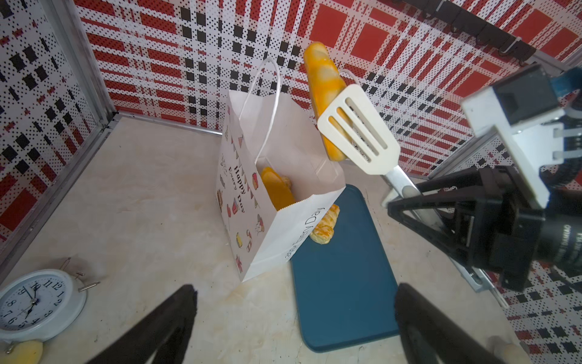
(1) Are my finger tips less than 36 cm off from the paper bag at 268,239? True or false?
Solution: true
(2) Up or down relative to the camera picture to get the arm pointing at the striped loaf at 322,92?
Solution: up
(3) which way to nudge the arm for the striped loaf at 322,92, left or right
Solution: right
(4) How far back from the lens is the striped loaf at 322,92 in cm? Digits only.
Solution: 21.3
